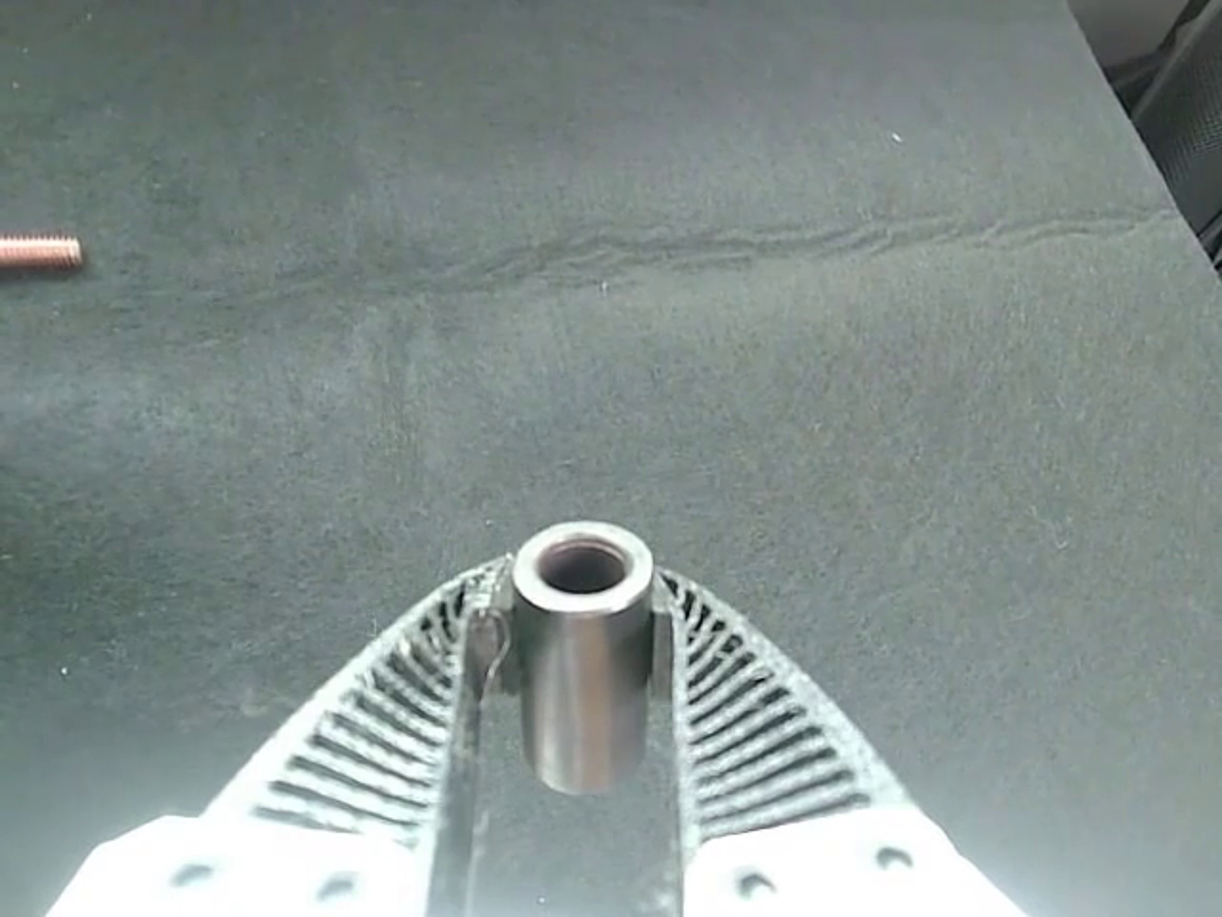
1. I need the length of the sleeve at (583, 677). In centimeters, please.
My estimate is 4.3 cm.
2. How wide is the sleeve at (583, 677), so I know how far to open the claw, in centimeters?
I'd say 2.1 cm.
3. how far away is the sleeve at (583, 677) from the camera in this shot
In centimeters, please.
That's 12.3 cm.
